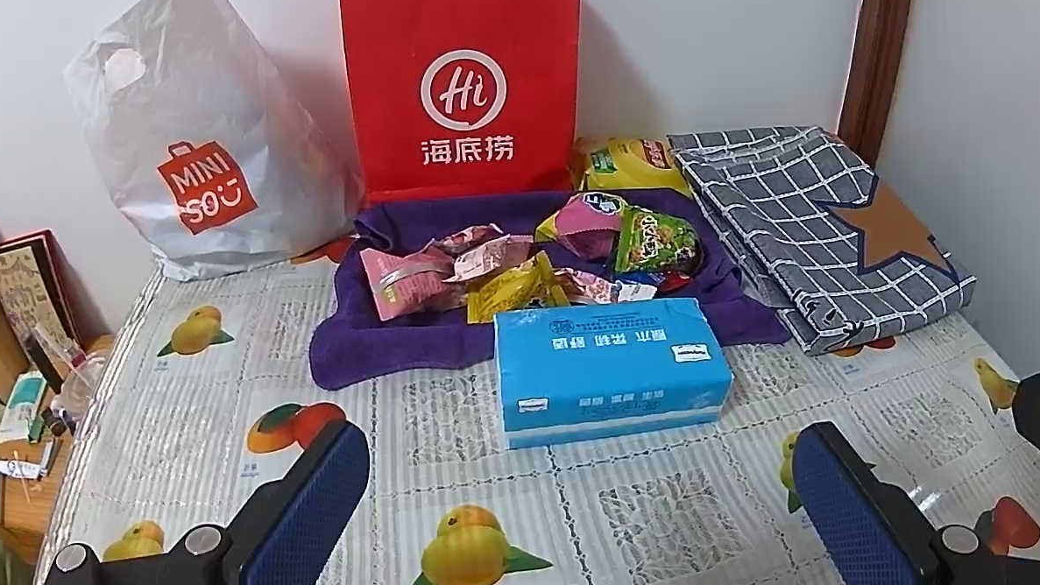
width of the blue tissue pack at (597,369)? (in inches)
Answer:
I'd put it at 3.7in.
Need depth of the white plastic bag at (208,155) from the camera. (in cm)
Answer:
41.2cm or so.
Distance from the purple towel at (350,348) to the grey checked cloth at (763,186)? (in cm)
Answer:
Somewhere around 48.9cm.
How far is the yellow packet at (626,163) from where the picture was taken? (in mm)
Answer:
Somewhere near 623mm.
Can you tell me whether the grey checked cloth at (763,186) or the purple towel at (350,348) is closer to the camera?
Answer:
It looks like the purple towel is nearer.
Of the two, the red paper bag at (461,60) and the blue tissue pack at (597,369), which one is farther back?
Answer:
That's the red paper bag.
